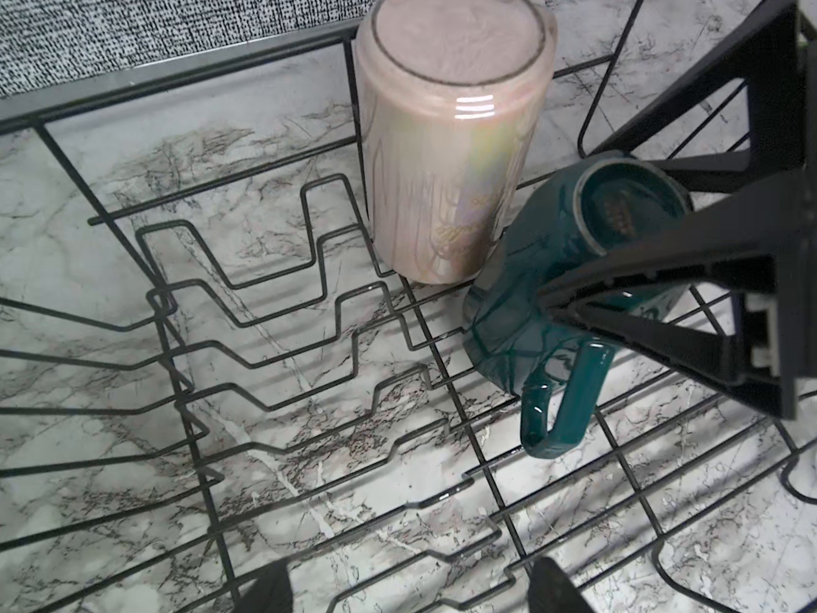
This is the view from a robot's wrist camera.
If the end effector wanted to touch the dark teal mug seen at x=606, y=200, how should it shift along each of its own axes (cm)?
It's 7.5 centimeters right, 6.6 centimeters up and 9.5 centimeters forward.

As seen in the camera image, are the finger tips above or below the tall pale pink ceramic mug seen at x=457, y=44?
The finger tips appear below the tall pale pink ceramic mug seen at x=457, y=44 in the camera image.

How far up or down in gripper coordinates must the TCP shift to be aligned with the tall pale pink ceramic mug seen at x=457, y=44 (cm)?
It's 11.5 centimeters up in the gripper's frame.

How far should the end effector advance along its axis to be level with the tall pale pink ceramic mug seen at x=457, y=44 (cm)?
I'd say 12.6 centimeters.

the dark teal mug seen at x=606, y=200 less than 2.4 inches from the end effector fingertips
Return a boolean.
false

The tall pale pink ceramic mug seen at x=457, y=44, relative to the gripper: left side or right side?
I'm going with right.

